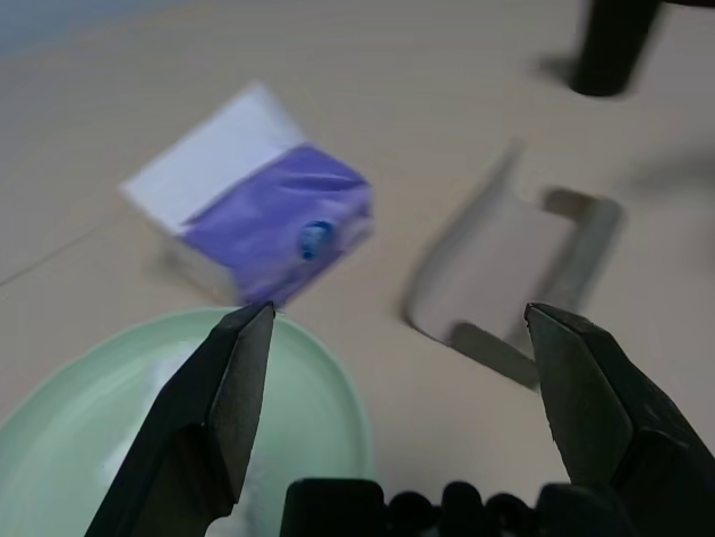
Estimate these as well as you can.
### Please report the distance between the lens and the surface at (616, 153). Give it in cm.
37.8 centimeters

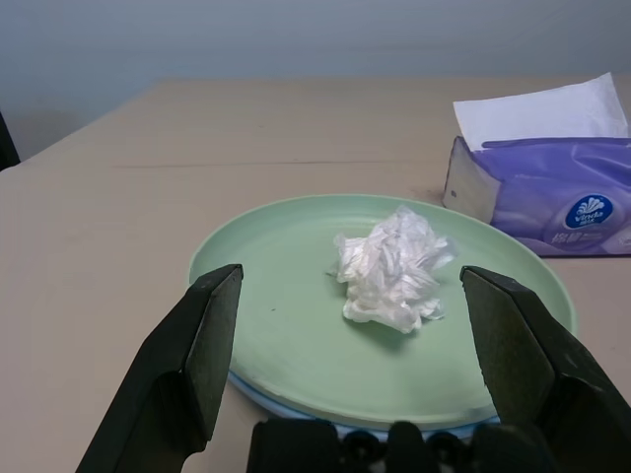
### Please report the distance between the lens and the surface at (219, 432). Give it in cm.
15.2 centimeters

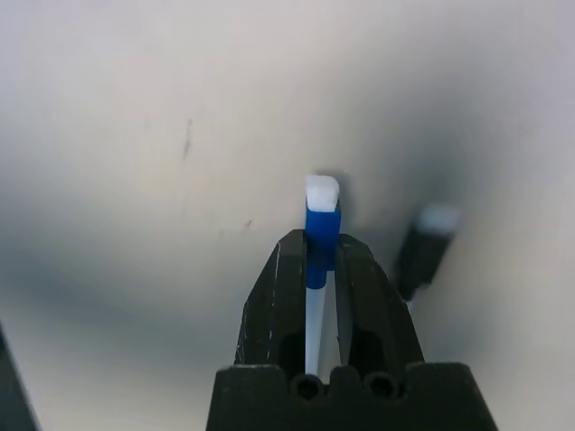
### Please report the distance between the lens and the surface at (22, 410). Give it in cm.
17.9 centimeters

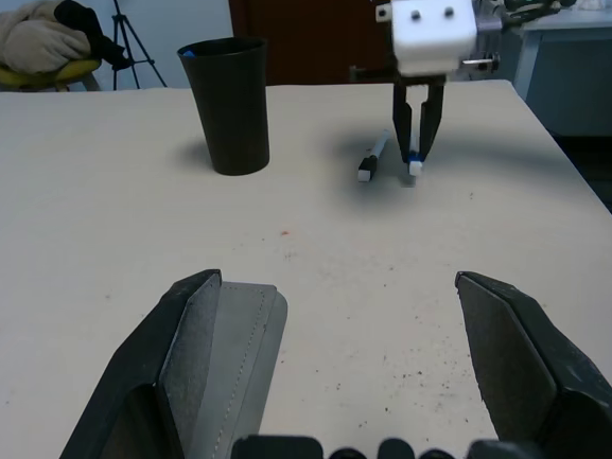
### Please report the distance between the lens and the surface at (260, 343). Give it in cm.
20.7 centimeters

